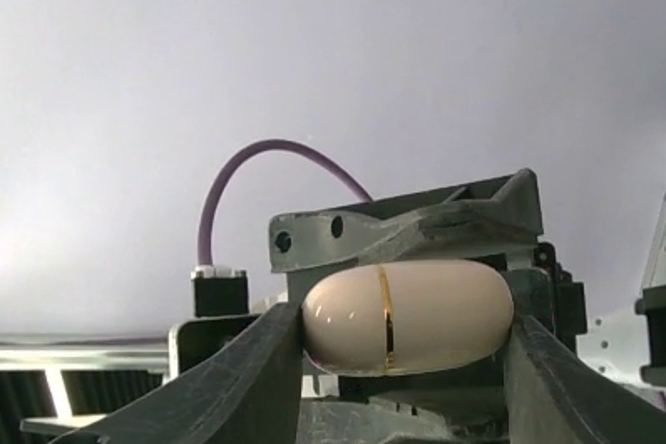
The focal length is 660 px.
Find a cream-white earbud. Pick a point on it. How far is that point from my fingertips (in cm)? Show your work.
Where the fingertips would meet: at (405, 326), depth ≈ 14.9 cm
Cream-white earbud: at (394, 319), depth ≈ 13.3 cm
Ahead = object depth - fingertip depth = 13.3 - 14.9 = -1.6 cm
Right of the fingertips ≈ -0.2 cm
Down from the fingertips ≈ -0.3 cm
Straight-line distance = √(ahead² + right² + down²) = √((-1.6)² + (-0.2)² + (-0.3)²) = 1.6 cm
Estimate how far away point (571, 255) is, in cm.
78.0
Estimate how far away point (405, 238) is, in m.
0.17
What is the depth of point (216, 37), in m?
0.62
